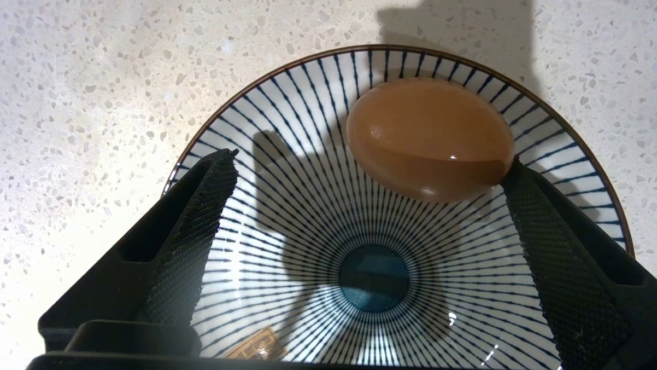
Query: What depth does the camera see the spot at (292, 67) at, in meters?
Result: about 0.134 meters
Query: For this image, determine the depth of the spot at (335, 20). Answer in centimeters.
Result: about 16.1 centimeters
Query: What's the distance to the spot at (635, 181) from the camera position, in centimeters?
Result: about 14.7 centimeters
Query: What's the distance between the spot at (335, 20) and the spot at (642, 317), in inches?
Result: about 5.9 inches
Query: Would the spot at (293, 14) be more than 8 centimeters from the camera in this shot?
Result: yes
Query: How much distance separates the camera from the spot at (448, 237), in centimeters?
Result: about 14.8 centimeters
